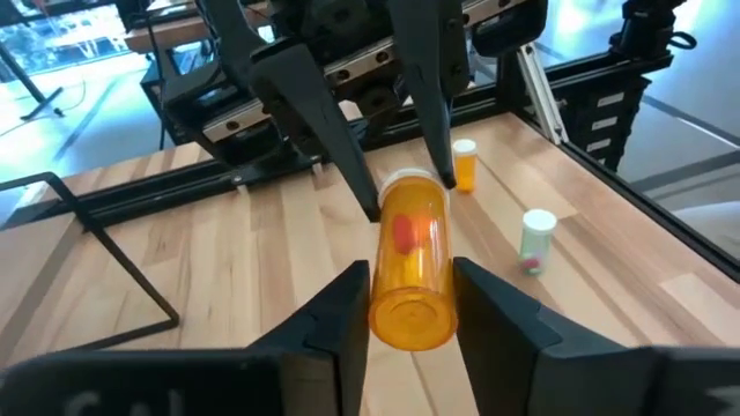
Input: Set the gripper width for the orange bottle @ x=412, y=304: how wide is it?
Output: 2.0 cm
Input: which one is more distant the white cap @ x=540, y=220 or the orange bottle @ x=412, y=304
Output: the white cap
